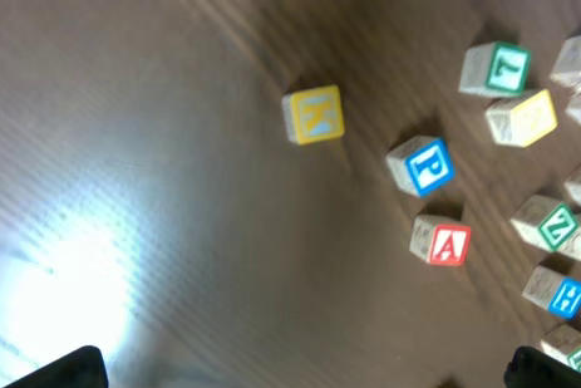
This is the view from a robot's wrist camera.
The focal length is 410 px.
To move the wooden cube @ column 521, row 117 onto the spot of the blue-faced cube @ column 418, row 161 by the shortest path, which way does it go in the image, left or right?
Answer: left
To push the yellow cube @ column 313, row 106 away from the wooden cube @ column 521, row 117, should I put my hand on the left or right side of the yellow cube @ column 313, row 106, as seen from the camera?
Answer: right
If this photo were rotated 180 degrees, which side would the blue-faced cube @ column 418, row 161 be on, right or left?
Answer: left
